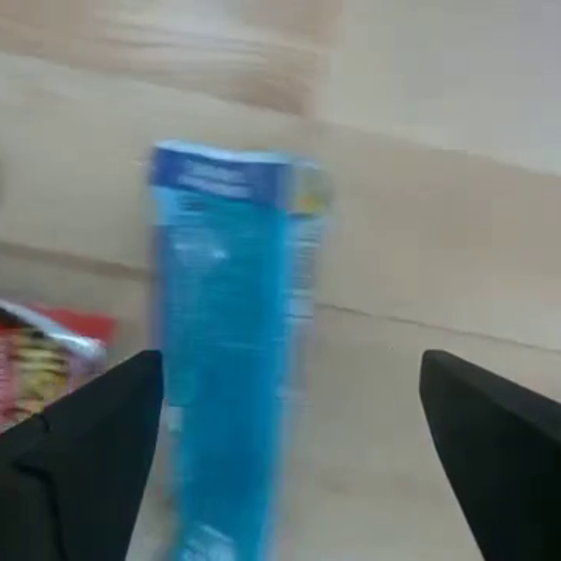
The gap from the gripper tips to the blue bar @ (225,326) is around 18mm.
